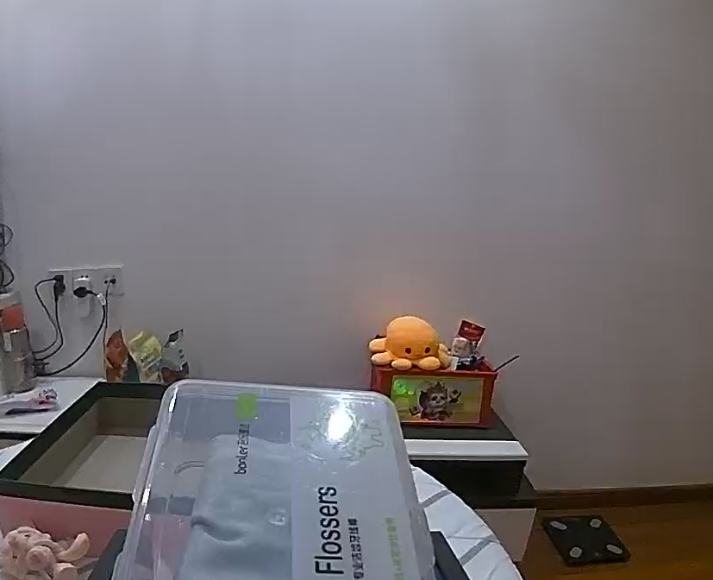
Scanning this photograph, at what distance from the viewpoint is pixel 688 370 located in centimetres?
168.6

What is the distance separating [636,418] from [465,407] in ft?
2.59

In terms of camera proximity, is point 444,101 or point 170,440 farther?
point 444,101

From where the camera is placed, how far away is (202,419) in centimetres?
11.3

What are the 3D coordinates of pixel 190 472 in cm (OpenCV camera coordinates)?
(-3.3, 3.6, 9.8)

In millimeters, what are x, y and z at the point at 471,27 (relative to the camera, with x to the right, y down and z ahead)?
(363, -803, 1447)

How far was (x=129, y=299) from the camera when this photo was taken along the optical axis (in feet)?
4.82

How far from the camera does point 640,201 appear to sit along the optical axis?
1576 millimetres

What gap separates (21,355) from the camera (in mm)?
1336

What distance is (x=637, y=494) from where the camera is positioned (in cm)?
173.5

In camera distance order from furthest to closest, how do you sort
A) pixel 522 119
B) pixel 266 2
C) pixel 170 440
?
pixel 522 119 > pixel 266 2 > pixel 170 440

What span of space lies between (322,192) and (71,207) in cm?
73.3

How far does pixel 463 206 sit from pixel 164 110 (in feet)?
2.92

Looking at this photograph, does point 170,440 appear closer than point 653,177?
Yes

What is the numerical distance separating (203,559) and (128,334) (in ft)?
5.06

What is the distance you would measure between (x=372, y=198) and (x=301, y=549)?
4.764 ft

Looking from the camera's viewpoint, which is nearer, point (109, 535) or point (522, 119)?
point (109, 535)

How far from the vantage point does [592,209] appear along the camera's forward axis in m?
1.56

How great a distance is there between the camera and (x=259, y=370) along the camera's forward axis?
1.54 meters

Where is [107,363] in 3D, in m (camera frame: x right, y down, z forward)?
(-0.668, 0.181, 1.314)

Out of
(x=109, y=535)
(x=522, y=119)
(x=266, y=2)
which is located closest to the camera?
(x=109, y=535)

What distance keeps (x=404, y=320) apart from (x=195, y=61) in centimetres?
93.4

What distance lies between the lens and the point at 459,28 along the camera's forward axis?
1445mm
